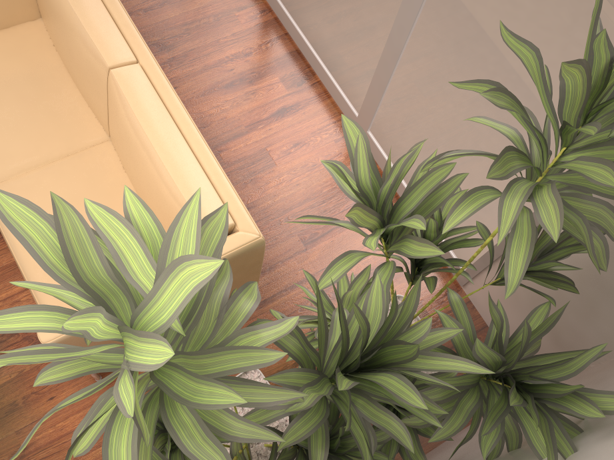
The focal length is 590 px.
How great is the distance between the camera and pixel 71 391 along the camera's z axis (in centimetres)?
261

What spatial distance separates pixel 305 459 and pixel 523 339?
36.6 inches

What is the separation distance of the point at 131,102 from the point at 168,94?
0.52 feet

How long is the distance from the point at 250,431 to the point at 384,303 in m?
0.59

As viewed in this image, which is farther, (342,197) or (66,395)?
(342,197)

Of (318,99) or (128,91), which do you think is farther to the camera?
(318,99)

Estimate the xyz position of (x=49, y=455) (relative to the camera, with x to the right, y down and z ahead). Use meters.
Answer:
(-1.14, 0.99, 2.49)

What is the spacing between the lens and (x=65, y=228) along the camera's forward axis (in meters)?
0.87

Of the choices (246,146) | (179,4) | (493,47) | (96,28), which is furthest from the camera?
(179,4)

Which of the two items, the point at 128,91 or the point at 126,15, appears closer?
the point at 128,91

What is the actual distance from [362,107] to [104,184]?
1.40m

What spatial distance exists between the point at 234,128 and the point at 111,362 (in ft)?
7.40

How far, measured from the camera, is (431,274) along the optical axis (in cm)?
312

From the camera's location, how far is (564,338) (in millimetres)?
2546

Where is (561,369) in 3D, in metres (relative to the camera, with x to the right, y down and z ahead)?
(0.67, 0.37, 1.52)

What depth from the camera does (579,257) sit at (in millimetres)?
2271

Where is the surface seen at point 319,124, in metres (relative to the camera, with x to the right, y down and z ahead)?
(0.07, -0.59, 3.39)

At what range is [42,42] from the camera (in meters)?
2.87

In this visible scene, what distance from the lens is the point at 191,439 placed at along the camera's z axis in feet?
3.39

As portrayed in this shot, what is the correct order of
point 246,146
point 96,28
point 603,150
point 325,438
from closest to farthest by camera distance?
point 603,150 → point 325,438 → point 96,28 → point 246,146

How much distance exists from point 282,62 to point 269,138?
20.2 inches

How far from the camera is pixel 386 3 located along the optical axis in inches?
105

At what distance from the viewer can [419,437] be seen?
9.05 feet
